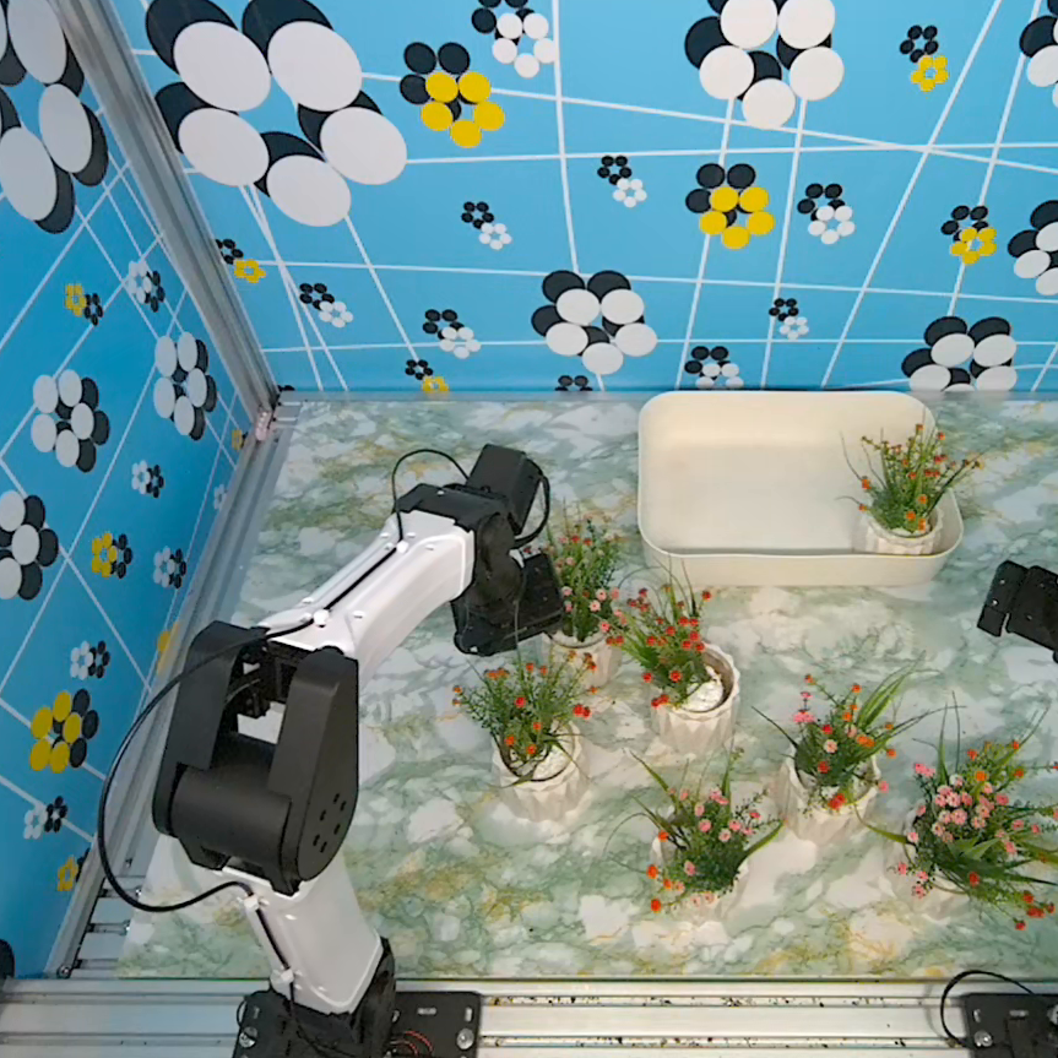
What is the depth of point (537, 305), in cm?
116.8
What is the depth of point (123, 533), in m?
0.96
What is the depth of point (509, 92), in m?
0.94
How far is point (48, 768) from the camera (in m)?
0.84
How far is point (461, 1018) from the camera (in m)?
0.76
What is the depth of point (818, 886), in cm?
83.7
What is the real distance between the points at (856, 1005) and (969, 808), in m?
0.22
